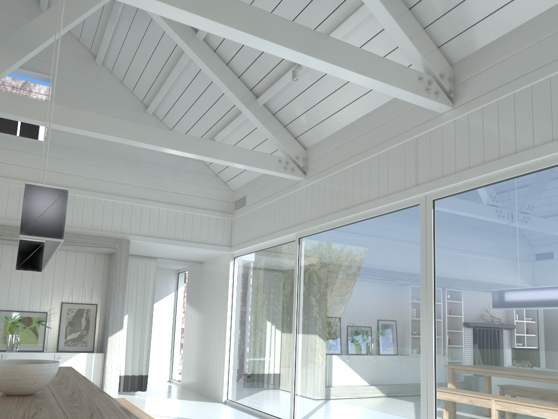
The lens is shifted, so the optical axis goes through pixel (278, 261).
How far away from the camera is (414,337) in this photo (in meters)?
4.21

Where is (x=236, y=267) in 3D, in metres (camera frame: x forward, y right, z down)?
(7.85, -0.69, 0.09)

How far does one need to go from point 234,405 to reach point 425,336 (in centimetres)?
414

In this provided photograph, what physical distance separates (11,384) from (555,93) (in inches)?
152

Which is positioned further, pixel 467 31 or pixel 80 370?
pixel 80 370

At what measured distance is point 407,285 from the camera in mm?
4345

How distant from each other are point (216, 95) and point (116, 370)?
13.2ft

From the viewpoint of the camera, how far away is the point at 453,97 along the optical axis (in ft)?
13.3

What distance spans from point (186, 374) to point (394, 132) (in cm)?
643

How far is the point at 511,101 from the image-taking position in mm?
3555

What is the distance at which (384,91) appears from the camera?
380 centimetres

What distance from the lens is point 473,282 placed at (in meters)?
3.73

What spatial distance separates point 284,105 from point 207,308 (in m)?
4.21

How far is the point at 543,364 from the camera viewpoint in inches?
125

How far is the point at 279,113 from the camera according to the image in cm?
586

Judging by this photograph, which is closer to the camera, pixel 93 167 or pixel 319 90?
pixel 319 90

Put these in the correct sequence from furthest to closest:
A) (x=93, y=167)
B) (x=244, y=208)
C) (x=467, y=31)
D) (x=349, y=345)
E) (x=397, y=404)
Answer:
(x=244, y=208) > (x=93, y=167) > (x=349, y=345) > (x=397, y=404) > (x=467, y=31)

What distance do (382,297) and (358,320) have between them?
43 cm

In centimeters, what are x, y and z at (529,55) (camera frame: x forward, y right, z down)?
(346, 180, -149)

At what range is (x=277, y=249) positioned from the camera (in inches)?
263

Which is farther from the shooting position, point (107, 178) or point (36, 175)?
point (107, 178)

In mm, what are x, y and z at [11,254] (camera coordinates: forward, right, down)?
(6700, -3736, -108)

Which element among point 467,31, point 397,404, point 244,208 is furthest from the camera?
point 244,208
